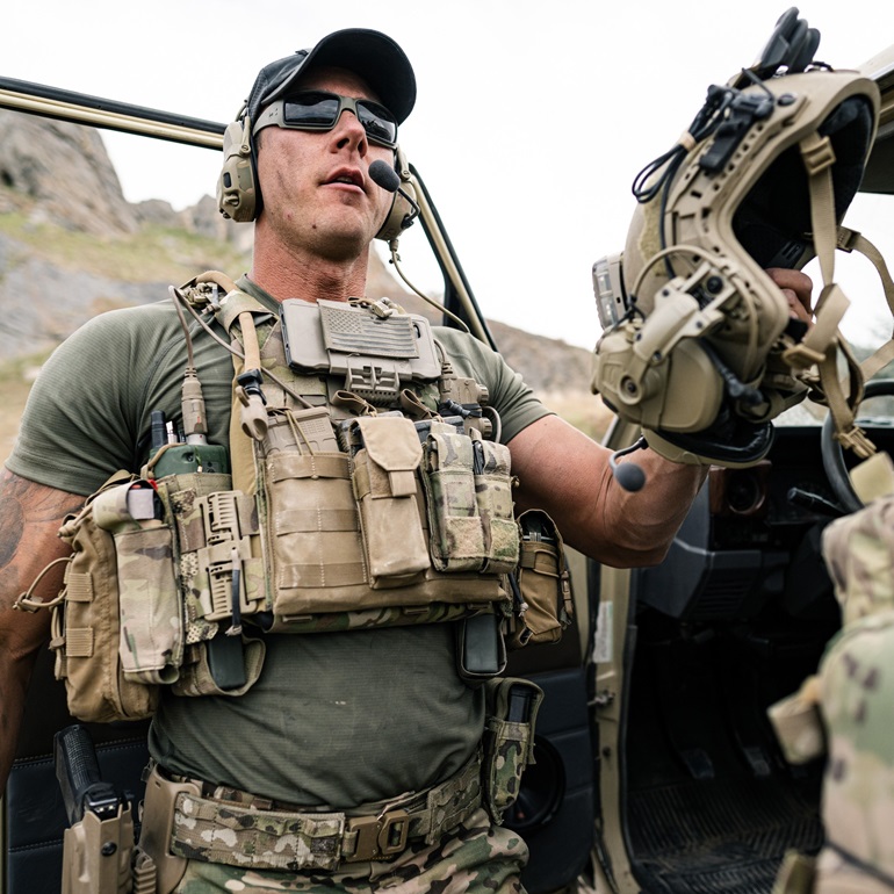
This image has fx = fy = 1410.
The vector from the t-shirt sleeve at x=88, y=403 to the black baseball cap at x=348, y=57 has a length of 48 cm.
